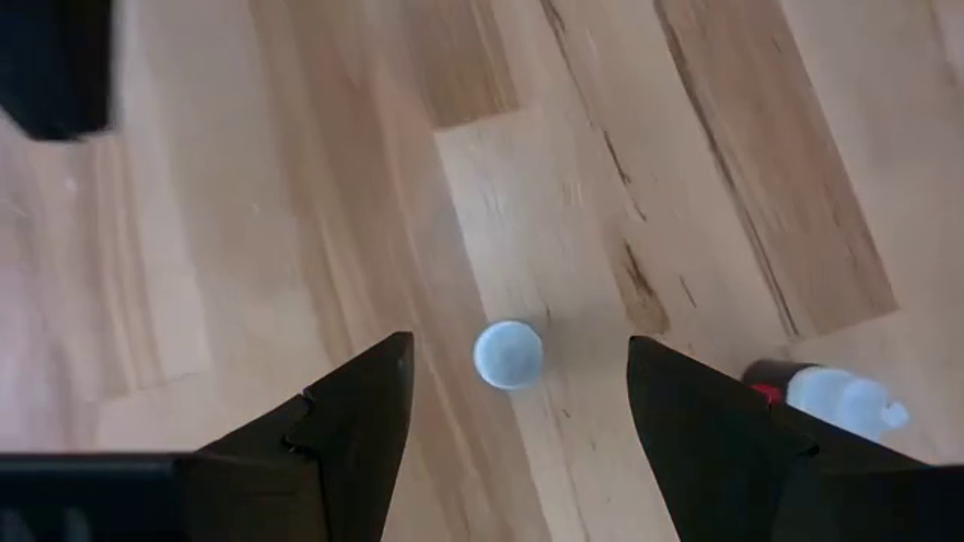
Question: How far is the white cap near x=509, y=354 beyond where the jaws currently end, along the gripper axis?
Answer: Around 0.7 centimeters to go.

